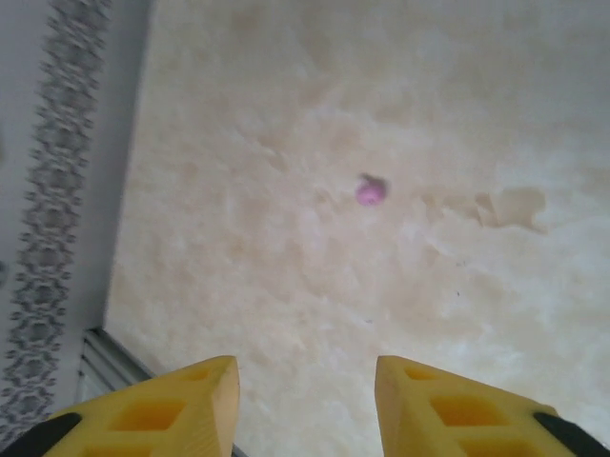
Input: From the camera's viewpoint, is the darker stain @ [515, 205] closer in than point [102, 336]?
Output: yes
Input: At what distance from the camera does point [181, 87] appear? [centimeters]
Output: around 47.6 cm
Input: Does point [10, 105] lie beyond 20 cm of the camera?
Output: yes
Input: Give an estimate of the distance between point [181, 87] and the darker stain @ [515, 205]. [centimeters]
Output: around 41.4 cm
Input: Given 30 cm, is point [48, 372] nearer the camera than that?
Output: no
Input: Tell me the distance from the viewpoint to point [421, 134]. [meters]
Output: around 0.271 m
